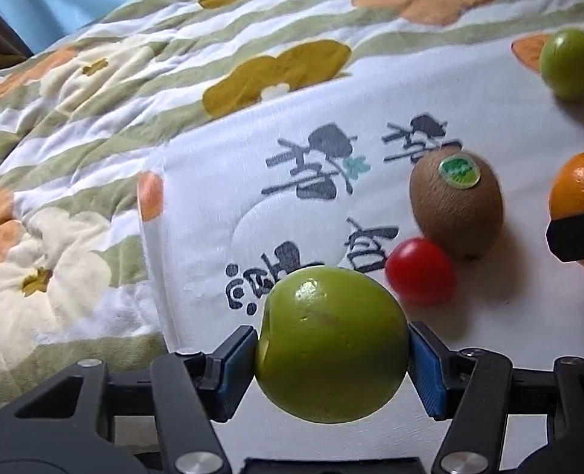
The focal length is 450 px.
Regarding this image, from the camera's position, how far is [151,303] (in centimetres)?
48.6

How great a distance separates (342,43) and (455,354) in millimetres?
708

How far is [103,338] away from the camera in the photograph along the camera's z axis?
469mm

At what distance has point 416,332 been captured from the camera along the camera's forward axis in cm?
12.9

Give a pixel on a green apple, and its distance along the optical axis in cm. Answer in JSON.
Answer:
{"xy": [332, 345], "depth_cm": 12.2}

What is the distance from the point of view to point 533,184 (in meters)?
0.24

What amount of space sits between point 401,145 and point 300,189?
73 millimetres

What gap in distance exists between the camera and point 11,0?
1.16m

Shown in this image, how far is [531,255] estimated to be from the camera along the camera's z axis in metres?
0.22

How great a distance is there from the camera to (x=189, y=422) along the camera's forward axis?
0.08 m

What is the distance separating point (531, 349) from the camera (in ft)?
0.61

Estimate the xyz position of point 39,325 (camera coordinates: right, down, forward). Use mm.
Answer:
(-320, 110, 496)

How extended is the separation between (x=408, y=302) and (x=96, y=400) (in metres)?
0.17

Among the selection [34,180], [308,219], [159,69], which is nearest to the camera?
[308,219]

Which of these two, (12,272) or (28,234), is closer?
(12,272)

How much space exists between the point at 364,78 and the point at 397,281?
20.3 cm

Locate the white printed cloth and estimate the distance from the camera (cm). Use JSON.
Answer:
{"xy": [461, 104], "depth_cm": 29.8}

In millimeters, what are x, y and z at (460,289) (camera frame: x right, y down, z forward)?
(84, 27, 215)

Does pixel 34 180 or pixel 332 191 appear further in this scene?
pixel 34 180
